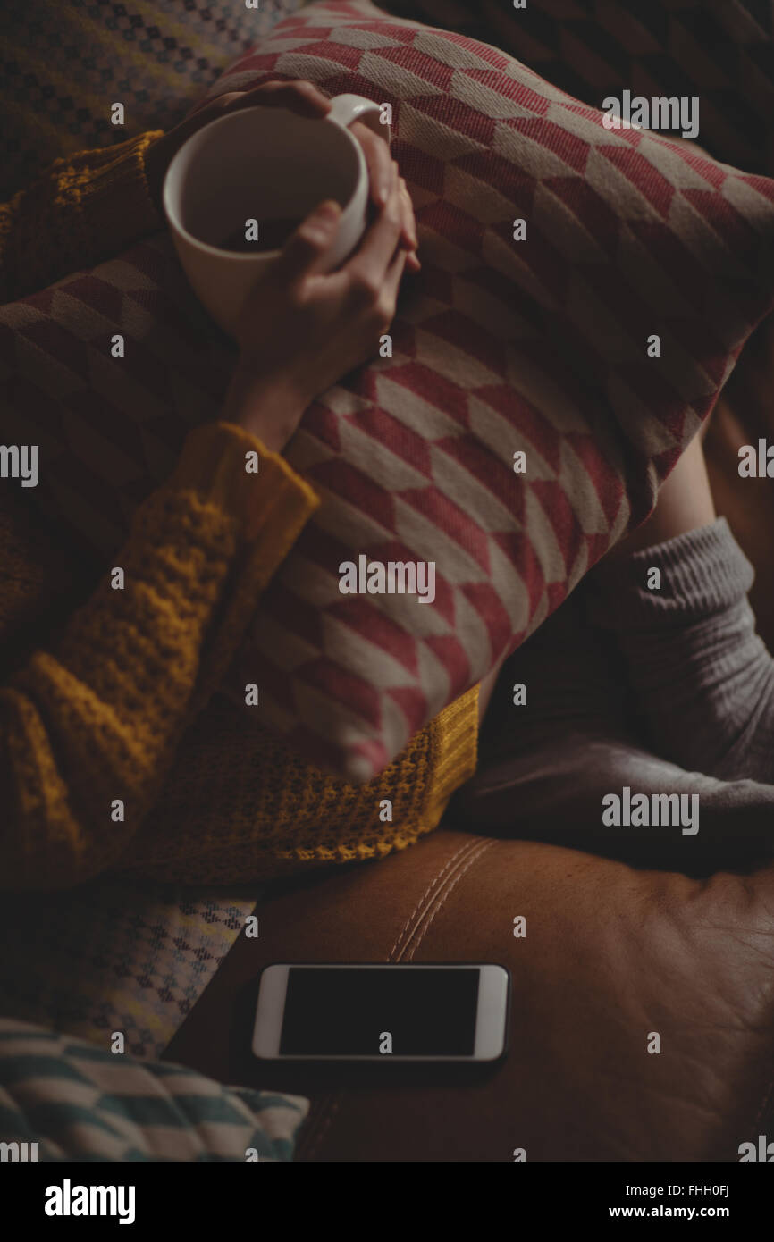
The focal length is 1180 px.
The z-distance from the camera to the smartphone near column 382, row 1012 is 65.3 cm.
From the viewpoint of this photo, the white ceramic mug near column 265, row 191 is 57.1 cm away.
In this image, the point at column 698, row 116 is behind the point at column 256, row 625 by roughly 24.5 cm.
